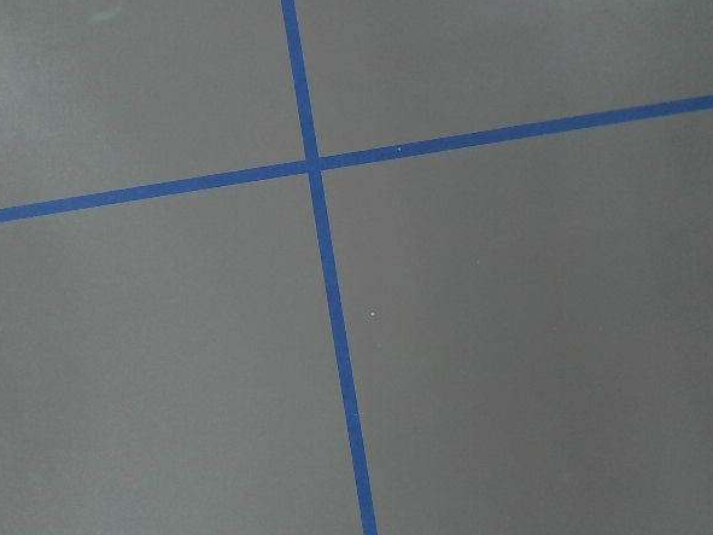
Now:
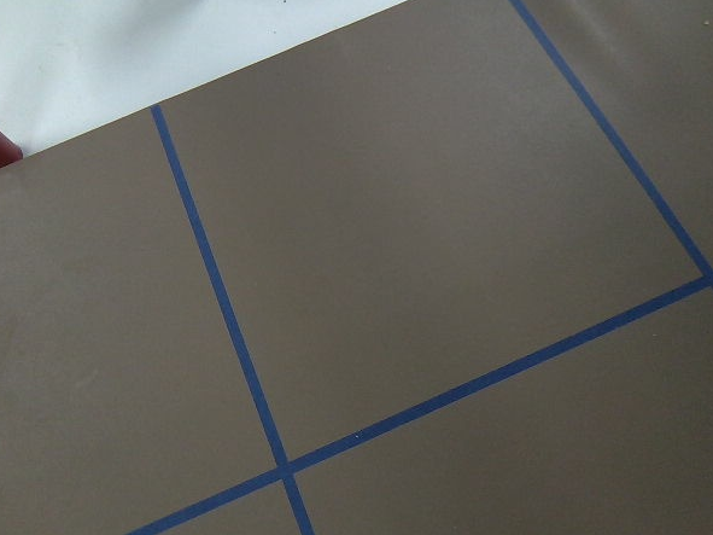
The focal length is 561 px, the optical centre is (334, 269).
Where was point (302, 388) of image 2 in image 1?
[351, 83]
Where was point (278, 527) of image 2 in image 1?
[294, 218]
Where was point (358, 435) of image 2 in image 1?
[402, 148]
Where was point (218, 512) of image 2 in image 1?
[234, 190]
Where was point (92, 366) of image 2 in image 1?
[116, 0]
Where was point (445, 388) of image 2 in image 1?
[510, 122]
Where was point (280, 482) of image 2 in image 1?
[306, 175]
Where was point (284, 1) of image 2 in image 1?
out of view
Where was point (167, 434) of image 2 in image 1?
[191, 96]
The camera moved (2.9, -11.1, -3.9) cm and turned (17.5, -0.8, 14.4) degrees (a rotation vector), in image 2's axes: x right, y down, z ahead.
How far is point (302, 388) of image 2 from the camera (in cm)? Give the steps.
In image 1: (351, 83)
Lens distortion: small
Corrected for the turn = (351, 83) rotated by (-17.5, 0.8, -14.4) degrees = (334, 260)
Parallax in y = 260 - 388 = -128 px
Pixels from centre = 260 - 269 = -9 px
Depth = (focal length * move down - pixels from centre * move ahead) / parallax = (561 * (-11.1) - (-9) * (-3.9)) / (-128) = (-6227.1 - 35.1) / (-128) = -6262.2 / (-128) = 48.9 cm
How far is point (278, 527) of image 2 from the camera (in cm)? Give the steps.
In image 1: (294, 218)
Lens distortion: small
Corrected for the turn = (294, 218) rotated by (-17.5, 0.8, -14.4) degrees = (311, 400)
Parallax in y = 400 - 527 = -127 px
Pixels from centre = 400 - 269 = 131 px
Depth = (focal length * move down - pixels from centre * move ahead) / parallax = (561 * (-11.1) - 131 * (-3.9)) / (-127) = (-6227.1 - (-510.9)) / (-127) = -5716.2 / (-127) = 45.0 cm
